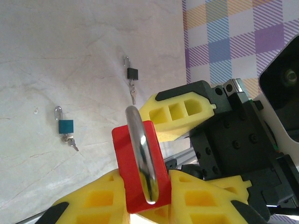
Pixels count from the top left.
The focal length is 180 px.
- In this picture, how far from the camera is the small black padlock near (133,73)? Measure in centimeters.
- 48.0 centimeters
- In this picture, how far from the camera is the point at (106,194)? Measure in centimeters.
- 7.0 centimeters
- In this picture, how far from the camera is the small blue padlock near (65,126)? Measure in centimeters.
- 32.6 centimeters
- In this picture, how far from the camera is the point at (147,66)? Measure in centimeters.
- 54.8 centimeters
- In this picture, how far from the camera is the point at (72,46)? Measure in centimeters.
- 35.2 centimeters
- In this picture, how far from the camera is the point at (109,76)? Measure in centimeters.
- 42.6 centimeters
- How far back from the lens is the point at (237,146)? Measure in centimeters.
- 13.1 centimeters
